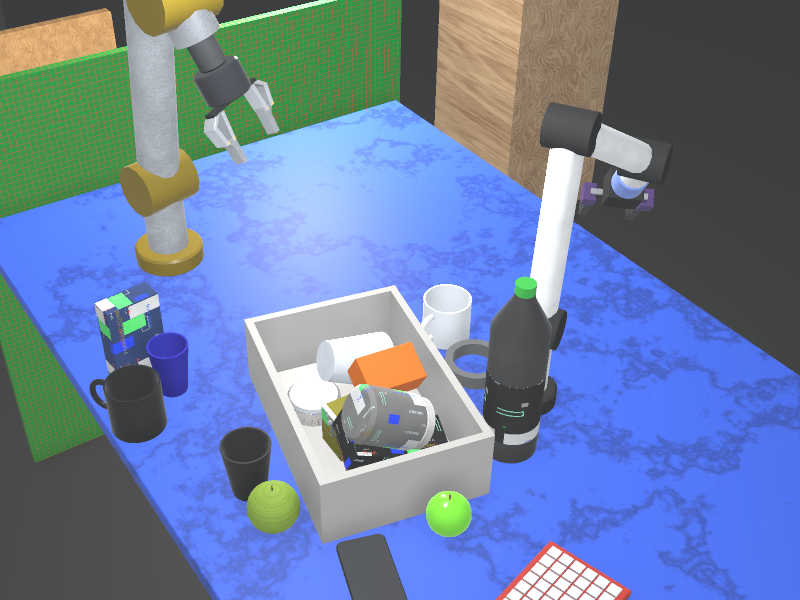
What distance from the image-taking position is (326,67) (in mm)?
2381

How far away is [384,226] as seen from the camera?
2109 mm

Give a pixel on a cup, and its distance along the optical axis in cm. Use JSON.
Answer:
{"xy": [246, 450], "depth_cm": 153.9}

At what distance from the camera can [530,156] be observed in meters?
3.21

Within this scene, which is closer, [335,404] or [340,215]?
[335,404]

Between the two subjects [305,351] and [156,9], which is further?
[305,351]

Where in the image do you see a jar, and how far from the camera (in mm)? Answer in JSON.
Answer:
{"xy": [387, 418], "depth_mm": 1426}

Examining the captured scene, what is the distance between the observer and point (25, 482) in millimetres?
2439

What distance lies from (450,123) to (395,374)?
6.277 ft

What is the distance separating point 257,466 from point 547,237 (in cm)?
52.9

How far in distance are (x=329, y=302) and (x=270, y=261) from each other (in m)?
0.33

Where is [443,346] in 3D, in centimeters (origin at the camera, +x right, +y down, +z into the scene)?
(7.5, 8.0, 180.4)

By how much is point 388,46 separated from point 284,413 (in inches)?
47.67

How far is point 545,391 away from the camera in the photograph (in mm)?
1675

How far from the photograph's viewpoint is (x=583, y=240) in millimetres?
2081

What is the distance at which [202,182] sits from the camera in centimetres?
223.2

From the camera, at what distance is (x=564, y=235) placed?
150.8cm

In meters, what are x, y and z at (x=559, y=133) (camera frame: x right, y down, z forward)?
(0.217, -0.227, 1.423)

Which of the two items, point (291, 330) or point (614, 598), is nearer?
point (614, 598)
